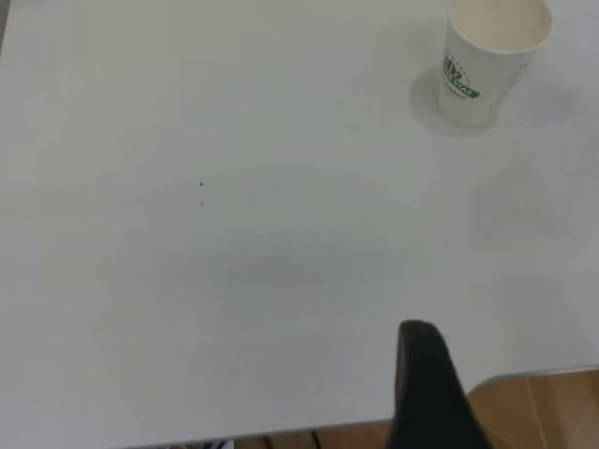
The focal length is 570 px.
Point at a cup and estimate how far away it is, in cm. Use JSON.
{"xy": [485, 61], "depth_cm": 46.5}
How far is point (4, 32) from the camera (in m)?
0.632
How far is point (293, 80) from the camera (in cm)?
59.8
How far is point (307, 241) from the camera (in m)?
0.518
